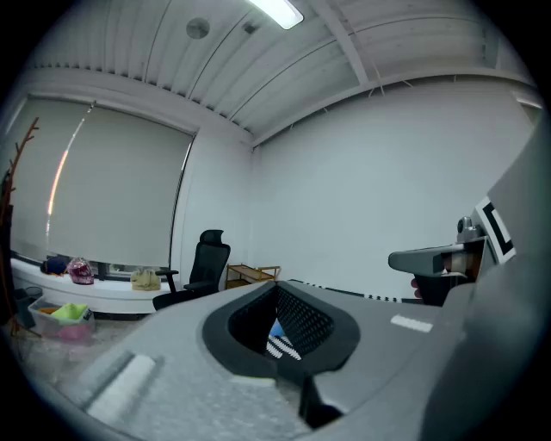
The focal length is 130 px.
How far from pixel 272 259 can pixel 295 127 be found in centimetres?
199.2

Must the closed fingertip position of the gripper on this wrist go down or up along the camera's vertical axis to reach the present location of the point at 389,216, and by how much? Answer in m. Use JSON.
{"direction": "up", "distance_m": 0.080}

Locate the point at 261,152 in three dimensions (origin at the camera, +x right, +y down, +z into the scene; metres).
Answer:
(-0.275, -1.214, 2.201)

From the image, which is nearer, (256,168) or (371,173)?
(371,173)

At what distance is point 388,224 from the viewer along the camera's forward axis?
881mm

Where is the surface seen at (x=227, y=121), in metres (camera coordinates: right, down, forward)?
(-0.819, -1.649, 1.814)

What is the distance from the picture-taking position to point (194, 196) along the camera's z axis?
1.477m

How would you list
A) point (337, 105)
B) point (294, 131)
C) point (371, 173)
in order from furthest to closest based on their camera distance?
point (294, 131) > point (337, 105) > point (371, 173)

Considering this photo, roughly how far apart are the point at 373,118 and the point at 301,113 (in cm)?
93.2

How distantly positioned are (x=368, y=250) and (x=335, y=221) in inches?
15.51

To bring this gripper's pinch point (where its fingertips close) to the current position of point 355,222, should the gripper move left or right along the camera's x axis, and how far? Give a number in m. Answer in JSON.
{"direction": "right", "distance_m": 0.698}

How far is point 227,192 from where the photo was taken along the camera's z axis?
181.0 cm

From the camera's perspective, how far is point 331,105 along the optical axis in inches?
55.04

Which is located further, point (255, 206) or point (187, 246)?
point (255, 206)

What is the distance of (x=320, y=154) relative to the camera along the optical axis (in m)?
1.411

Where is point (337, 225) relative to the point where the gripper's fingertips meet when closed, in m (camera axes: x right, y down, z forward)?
(0.568, -0.002, 1.064)

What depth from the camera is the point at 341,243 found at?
111.9 cm

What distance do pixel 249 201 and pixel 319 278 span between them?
59.44 inches

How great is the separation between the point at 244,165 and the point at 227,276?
5.758 ft

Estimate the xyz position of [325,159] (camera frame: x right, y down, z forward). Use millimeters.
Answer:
(561, -685, 1356)

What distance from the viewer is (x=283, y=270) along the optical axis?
1.475 meters

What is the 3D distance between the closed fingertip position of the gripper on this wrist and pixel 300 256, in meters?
1.327

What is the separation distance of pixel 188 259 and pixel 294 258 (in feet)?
4.120

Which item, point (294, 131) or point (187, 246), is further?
point (294, 131)

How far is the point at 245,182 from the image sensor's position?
2049 mm

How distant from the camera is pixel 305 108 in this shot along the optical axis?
1519 millimetres

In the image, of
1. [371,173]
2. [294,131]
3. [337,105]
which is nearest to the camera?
[371,173]
